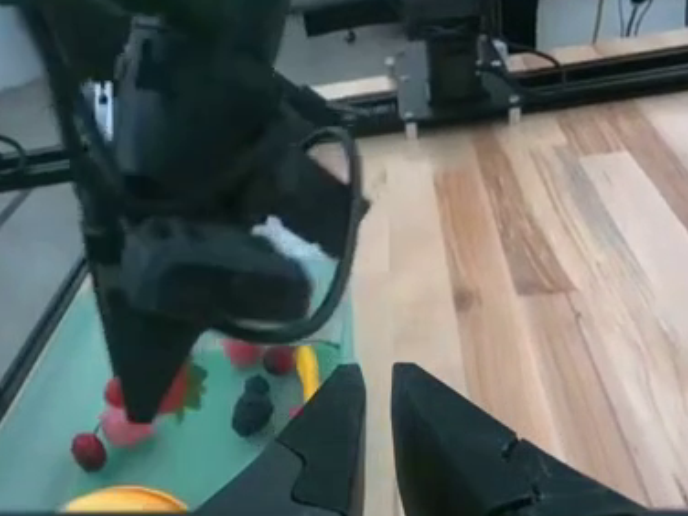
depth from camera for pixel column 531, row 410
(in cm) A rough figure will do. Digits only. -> 34
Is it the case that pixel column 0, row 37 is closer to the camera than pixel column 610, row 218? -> no
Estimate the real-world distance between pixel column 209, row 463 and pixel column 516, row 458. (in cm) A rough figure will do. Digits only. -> 31
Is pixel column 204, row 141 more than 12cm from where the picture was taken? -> yes
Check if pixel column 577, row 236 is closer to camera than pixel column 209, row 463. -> no
